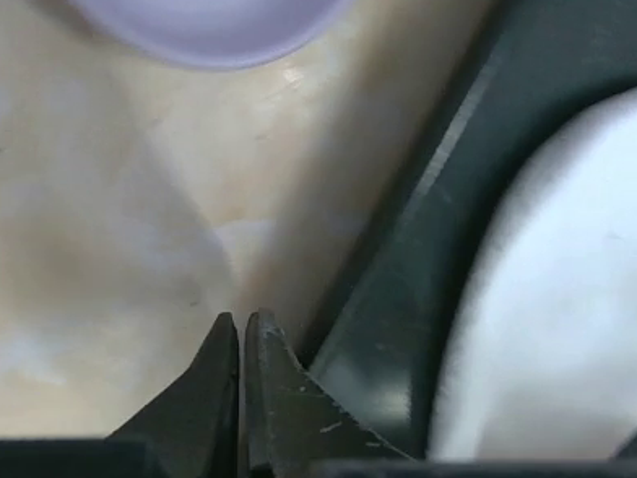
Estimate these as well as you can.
Looking through the camera, the point at (436, 112) is about 18cm away.
The actual distance between the point at (436, 112) and the point at (203, 95) is close to 6cm.
From where the picture was taken, the point at (203, 95) is about 14cm away.
The range from the camera to the point at (36, 286) is 14cm.
The straight-line distance between the point at (36, 286) and the point at (351, 44) is 9cm.
In this photo, of the point at (129, 207) and the point at (408, 251), the one closer to the camera is the point at (129, 207).
The distance from the camera to the point at (351, 44) comes out to 16cm.
